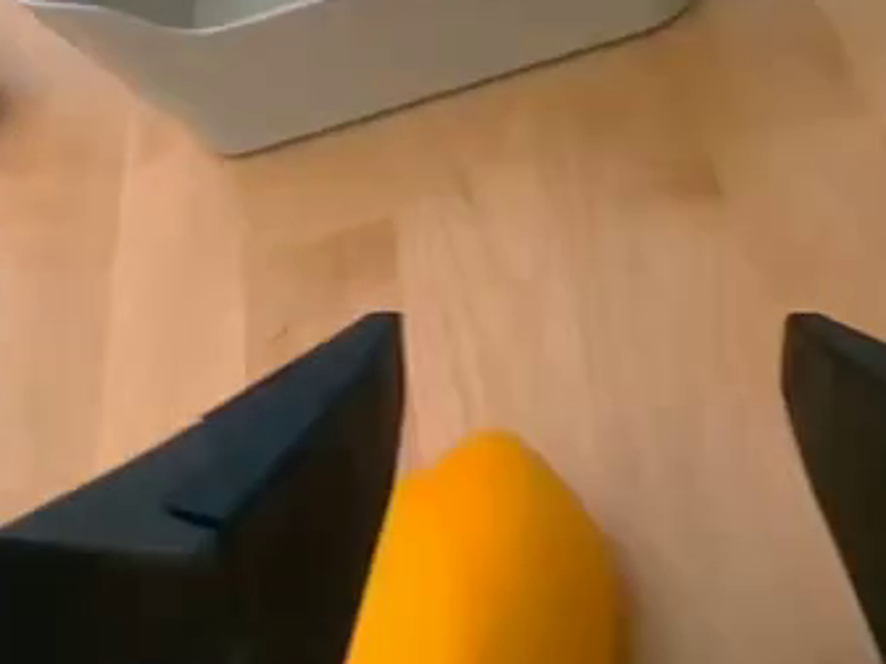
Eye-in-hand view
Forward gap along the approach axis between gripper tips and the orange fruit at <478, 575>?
0.8 in
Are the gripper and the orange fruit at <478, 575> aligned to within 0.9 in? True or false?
false
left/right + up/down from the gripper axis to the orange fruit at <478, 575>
left 0.7 in, down 2.1 in
